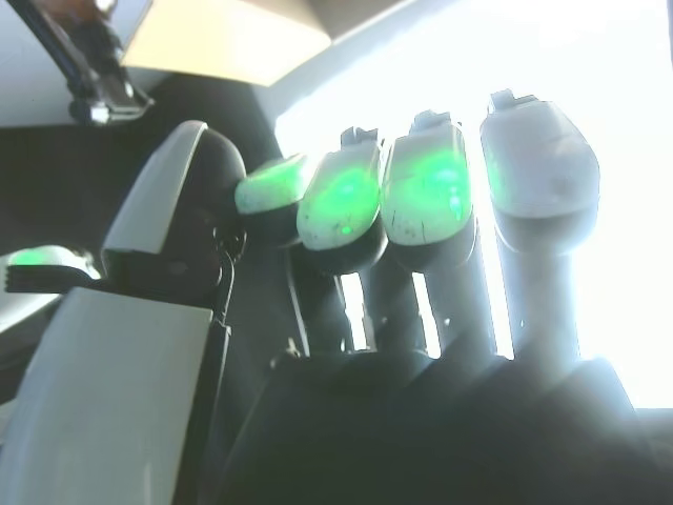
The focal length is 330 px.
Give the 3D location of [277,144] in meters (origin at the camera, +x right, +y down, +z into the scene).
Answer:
(-0.134, -0.185, 0.551)

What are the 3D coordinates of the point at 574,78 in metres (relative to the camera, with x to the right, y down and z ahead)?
(0.276, -0.226, 0.406)

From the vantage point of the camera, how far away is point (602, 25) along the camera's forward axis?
38.2 centimetres

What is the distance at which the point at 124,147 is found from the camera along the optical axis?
629 millimetres

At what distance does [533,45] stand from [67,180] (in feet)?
2.42

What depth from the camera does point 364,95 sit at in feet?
1.58

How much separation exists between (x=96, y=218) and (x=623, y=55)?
83.1 centimetres

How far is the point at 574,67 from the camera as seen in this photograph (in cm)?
40.2

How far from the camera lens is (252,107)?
539mm

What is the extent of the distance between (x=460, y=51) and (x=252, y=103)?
326 mm

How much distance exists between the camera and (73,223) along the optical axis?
53.3 cm

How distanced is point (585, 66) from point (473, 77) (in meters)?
0.14

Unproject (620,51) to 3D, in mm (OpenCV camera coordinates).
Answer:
(325, -253, 387)

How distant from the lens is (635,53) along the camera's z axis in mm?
384

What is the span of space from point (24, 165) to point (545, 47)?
0.77m

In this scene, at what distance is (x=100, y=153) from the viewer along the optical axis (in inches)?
23.18

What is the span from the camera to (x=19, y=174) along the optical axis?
1.565 feet

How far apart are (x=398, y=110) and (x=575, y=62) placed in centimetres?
23.1
